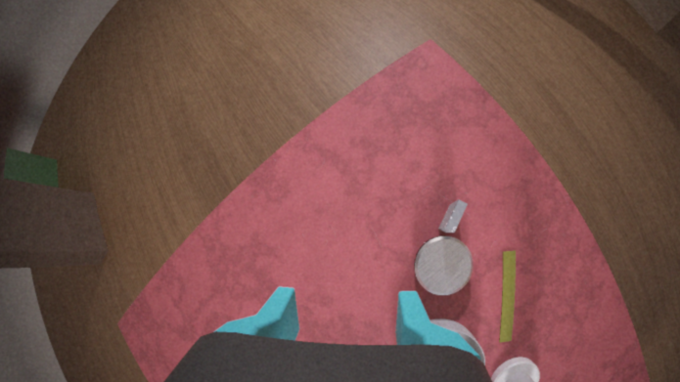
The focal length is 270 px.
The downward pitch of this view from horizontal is 74°.
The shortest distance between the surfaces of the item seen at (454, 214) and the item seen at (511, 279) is 9.7 centimeters.
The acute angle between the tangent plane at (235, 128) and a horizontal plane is 0°.
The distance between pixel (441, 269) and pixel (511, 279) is 12.6 centimeters.
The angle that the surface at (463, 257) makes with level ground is 1°.
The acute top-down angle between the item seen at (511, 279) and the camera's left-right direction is 89°.
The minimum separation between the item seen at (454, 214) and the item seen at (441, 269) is 0.6 centimeters.
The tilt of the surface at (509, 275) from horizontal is 0°.
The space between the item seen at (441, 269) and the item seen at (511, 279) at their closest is 5.7 centimeters.
